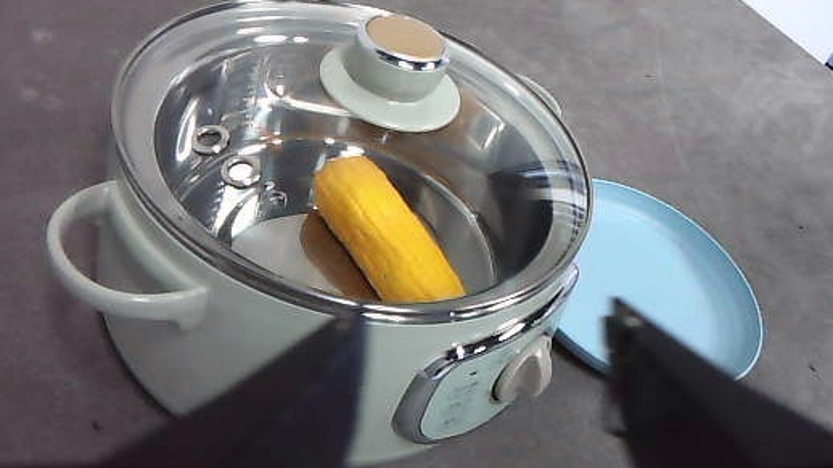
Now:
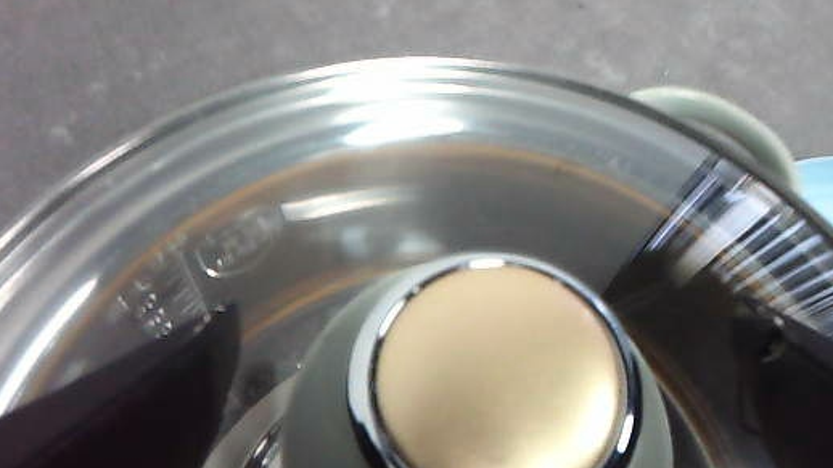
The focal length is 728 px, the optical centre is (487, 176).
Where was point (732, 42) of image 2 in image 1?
[580, 129]
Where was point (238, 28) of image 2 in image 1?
hidden
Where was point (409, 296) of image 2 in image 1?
[378, 23]
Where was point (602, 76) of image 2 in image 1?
hidden
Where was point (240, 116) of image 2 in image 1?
[304, 11]
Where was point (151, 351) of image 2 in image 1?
on the gripper
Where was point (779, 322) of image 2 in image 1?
on the gripper
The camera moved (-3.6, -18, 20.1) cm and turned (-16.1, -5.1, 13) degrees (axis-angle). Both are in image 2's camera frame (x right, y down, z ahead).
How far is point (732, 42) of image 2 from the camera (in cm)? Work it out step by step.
Match in image 1: (580, 129)
Lens distortion: small
Corrected for the turn = (580, 129) rotated by (16.1, 5.1, -13) degrees = (616, -117)
Parallax in y = -117 - 42 = -159 px
Pixels from centre = -117 - 176 = -293 px
Depth = (focal length * move down - pixels from centre * move ahead) / parallax = (728 * (-18) - (-293) * 20.1) / (-159) = (-13104 - (-5889.3)) / (-159) = -7214.7 / (-159) = 45.4 cm
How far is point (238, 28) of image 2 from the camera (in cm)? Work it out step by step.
Match in image 1: hidden, so can't triangulate
Depth ~ 41.5 cm
